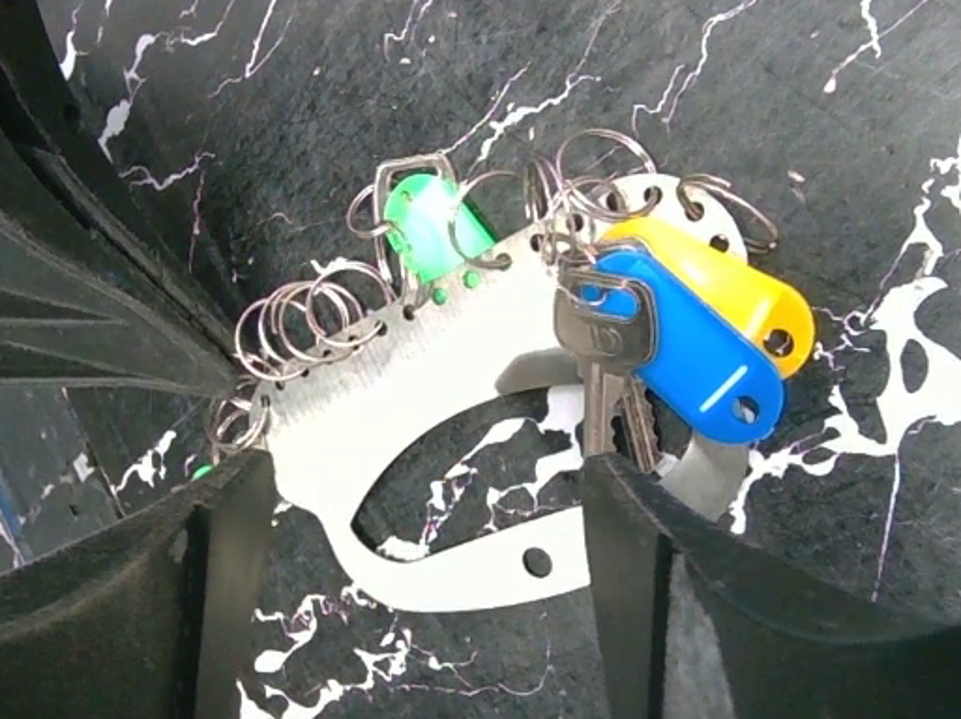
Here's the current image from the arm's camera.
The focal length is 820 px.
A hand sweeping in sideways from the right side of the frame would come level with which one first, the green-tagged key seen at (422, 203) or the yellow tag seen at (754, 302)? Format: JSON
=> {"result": "the yellow tag"}
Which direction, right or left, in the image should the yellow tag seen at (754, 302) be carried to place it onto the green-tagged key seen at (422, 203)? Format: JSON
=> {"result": "left"}
